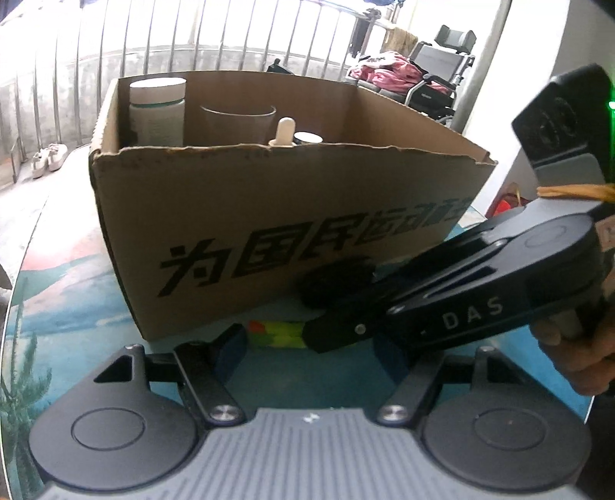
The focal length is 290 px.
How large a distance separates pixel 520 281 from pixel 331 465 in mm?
66

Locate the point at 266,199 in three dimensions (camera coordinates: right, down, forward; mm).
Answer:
(-20, -28, 122)

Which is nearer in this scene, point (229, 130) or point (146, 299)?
point (146, 299)

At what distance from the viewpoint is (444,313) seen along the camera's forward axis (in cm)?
8.1

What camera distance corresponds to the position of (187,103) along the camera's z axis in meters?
0.240

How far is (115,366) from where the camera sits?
7.4 cm

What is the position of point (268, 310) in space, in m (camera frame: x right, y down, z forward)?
(-0.029, 0.031, 0.188)

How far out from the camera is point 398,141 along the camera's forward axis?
1.060ft

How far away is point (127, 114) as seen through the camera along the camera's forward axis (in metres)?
0.199

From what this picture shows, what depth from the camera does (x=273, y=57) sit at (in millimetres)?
1513

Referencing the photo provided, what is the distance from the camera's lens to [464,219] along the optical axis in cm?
37.6

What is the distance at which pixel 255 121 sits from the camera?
236mm

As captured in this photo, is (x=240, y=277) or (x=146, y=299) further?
(x=240, y=277)

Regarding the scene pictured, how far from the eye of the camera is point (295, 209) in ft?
0.444

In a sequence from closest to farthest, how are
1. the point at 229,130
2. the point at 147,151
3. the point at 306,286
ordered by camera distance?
1. the point at 147,151
2. the point at 306,286
3. the point at 229,130

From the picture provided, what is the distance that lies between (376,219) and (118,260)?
0.149m

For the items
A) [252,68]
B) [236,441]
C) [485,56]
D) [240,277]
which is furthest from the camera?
[252,68]

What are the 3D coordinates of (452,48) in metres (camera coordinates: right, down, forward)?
(0.919, -1.396, 1.294)

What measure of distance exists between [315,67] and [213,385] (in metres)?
2.144

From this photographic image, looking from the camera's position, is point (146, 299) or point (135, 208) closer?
point (135, 208)

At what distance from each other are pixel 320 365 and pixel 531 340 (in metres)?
0.229

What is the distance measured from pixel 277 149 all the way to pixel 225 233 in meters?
0.044

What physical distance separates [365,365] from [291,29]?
1991 mm
